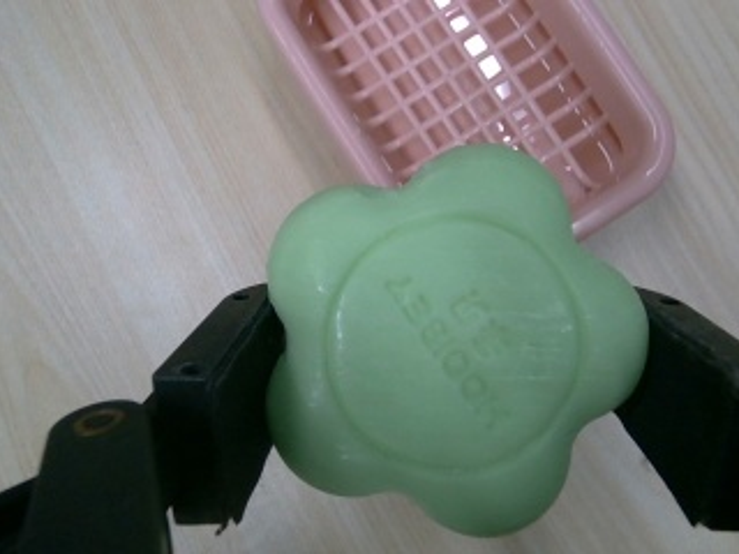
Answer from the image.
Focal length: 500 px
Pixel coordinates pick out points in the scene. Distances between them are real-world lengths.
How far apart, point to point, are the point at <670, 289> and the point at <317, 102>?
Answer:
13.4 centimeters.
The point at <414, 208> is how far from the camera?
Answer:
7.3 centimeters.
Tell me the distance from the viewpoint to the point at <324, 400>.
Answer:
7.5 centimeters.
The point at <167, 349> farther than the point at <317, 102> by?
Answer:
3.3 centimeters.
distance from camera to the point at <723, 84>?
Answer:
17.2 centimeters.
